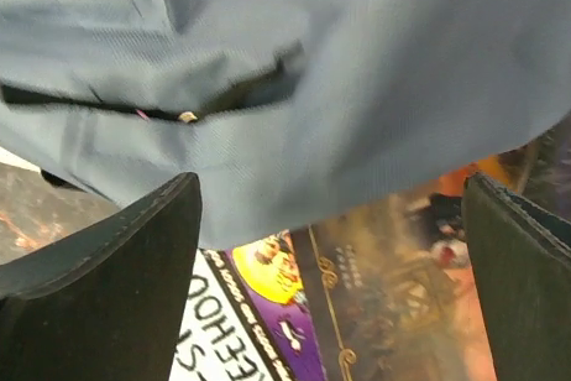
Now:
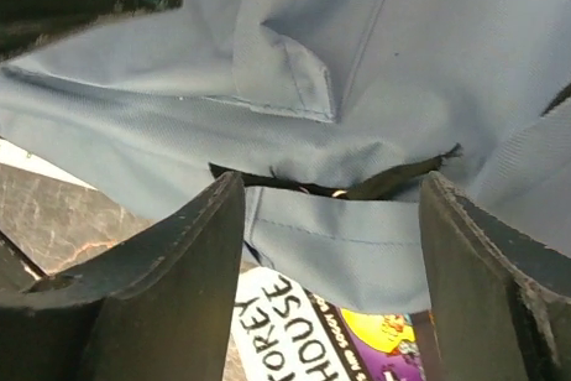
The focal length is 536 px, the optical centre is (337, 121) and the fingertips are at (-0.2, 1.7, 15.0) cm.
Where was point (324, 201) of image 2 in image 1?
[169, 127]
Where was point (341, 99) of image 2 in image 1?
[185, 8]
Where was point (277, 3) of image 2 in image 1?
out of view
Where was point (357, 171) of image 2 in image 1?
[204, 89]
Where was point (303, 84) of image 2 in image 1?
out of view
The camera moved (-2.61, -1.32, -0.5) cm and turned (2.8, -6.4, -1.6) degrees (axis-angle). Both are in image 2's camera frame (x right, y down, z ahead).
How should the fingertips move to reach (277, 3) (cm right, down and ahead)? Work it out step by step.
Same point in image 1: out of view, so can't triangulate
Depth by eye ~ 23.3 cm
Right of the camera = (x - centre x) * depth / focal length = (277 - 337) * 23.3 / 536 = -2.6 cm
Down from the camera = (y - centre y) * depth / focal length = (3 - 121) * 23.3 / 536 = -5.1 cm
From the fingertips = (right, down, depth) - fingertips = (-2.6, -5.1, 23.3) - (-0.2, 1.7, 15.0) = (-2.4, -6.8, 8.3) cm
Between the fingers? no
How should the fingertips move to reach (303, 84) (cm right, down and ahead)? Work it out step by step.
Same point in image 1: out of view, so can't triangulate
Depth by eye ~ 22.6 cm
Right of the camera = (x - centre x) * depth / focal length = (303 - 337) * 22.6 / 536 = -1.4 cm
Down from the camera = (y - centre y) * depth / focal length = (84 - 121) * 22.6 / 536 = -1.6 cm
From the fingertips = (right, down, depth) - fingertips = (-1.4, -1.6, 22.6) - (-0.2, 1.7, 15.0) = (-1.2, -3.3, 7.6) cm
Between the fingers? no
